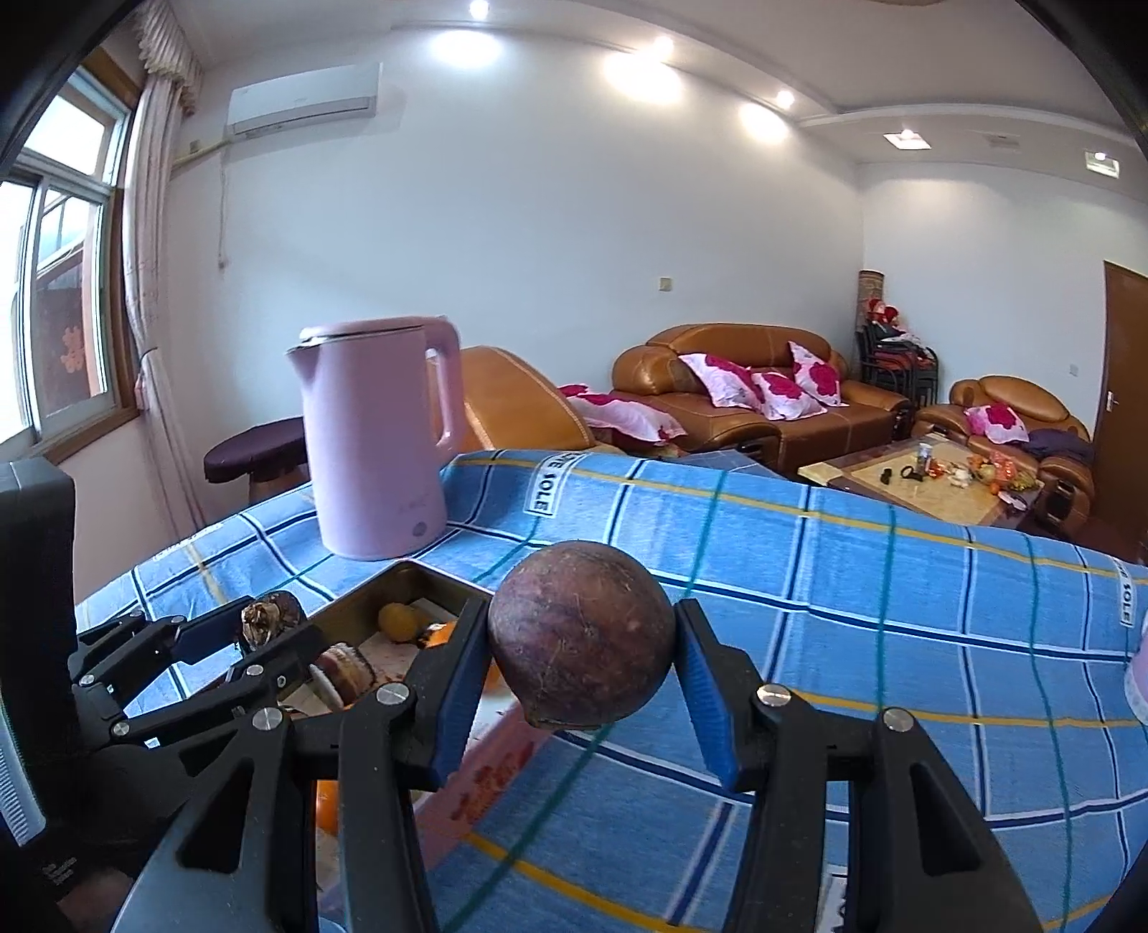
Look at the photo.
Query: To carry the kettle @ (377, 458) over to the round brown fruit @ (580, 620), should the arm head toward the right side of the frame?
Options: yes | no
Result: yes
Query: In a Cartesian frame with y pointing up over the image, would subtracting the y of the round brown fruit @ (580, 620) from the y of the kettle @ (377, 458) give a negative or positive number?
Options: positive | negative
Result: positive
Query: If the photo were cut vertically halfway between the round brown fruit @ (580, 620) and the kettle @ (377, 458), would the kettle @ (377, 458) be on the right or left piece?
Options: right | left
Result: left
Query: Is `depth(the round brown fruit @ (580, 620)) - depth(the kettle @ (377, 458))` negative or positive?
Options: negative | positive
Result: negative
